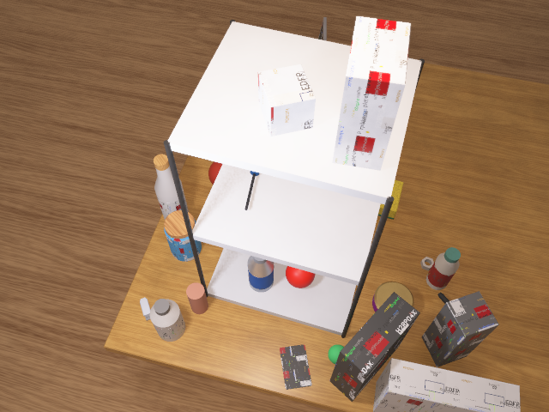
Which one is more distant from the lens: the box at [459, 329] or the card?

the card

How much does the card measure along its longest side?

8.4 centimeters

Range to the jar?

111.5 centimeters

Does the card fit in 3 centimeters of space side to side?

no

